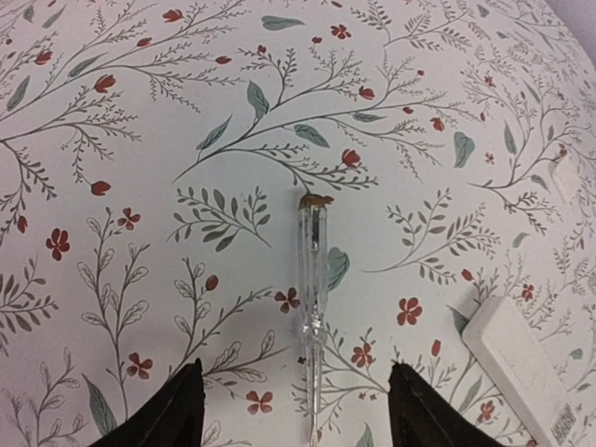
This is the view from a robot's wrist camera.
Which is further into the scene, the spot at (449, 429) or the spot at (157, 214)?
The spot at (157, 214).
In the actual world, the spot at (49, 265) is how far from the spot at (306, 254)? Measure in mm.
Roughly 142 mm.
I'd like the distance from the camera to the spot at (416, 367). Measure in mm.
Roughly 156 mm.
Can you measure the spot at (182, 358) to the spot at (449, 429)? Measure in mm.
Roughly 124 mm.
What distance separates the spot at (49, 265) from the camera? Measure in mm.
Roughly 136 mm.
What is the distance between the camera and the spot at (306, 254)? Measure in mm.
Roughly 163 mm.
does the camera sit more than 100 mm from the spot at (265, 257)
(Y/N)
Y.
